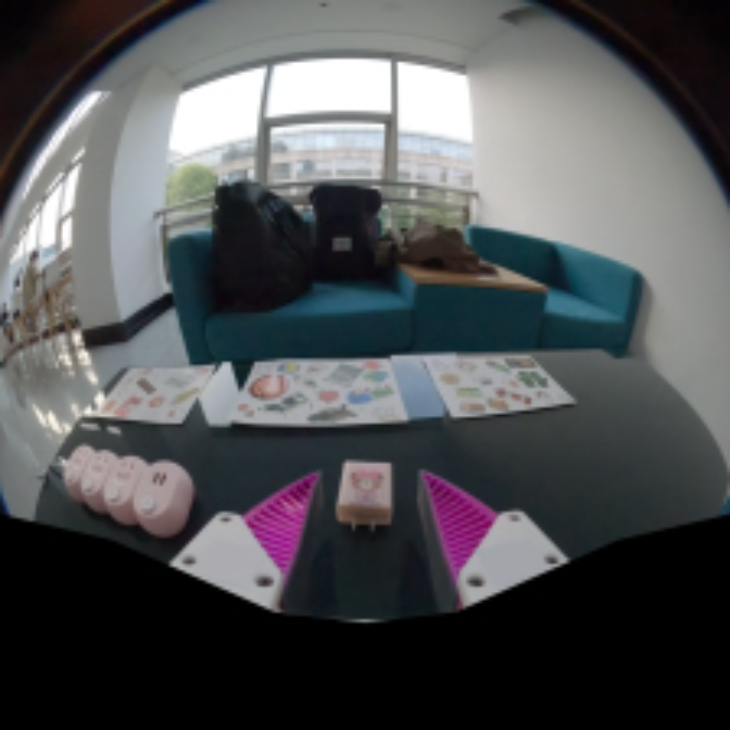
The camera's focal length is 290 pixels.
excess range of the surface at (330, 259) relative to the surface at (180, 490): 865 millimeters
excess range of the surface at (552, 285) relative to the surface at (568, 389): 983 millimeters
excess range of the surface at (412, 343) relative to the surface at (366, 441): 510 millimeters
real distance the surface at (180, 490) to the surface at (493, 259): 1536 millimeters
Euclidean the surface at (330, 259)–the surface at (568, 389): 935 millimeters
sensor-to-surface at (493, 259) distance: 1306 millimeters
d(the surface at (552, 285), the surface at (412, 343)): 1174 millimeters
